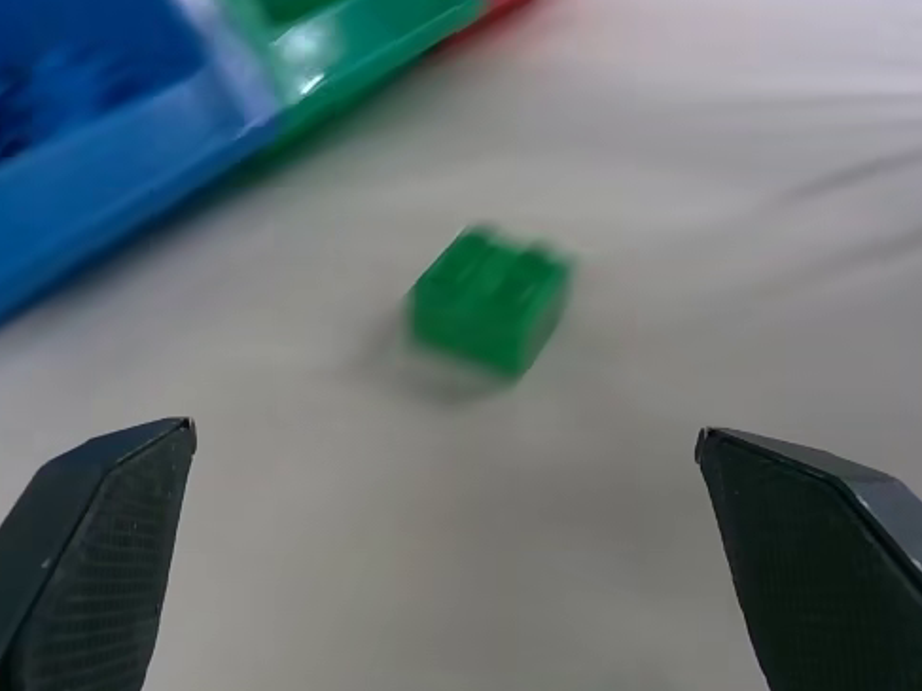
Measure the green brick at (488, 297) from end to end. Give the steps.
Actual span ≈ 3.7 cm
Edges: (424, 273), (557, 323)
Span in the image = √((557 − 424)² + (323 − 273)²) = 142 px
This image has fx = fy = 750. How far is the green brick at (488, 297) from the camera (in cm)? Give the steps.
Depth = focal length × actual span ÷ span in the image = 750 × 3.7 ÷ 142 = 19.5 cm
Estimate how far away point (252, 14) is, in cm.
23.1
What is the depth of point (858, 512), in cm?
7.0
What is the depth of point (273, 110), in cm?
23.2
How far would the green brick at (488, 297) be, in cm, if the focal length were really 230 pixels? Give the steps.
Depth = focal length × actual span ÷ span in the image = 230 × 3.7 ÷ 142 = 6.0 cm
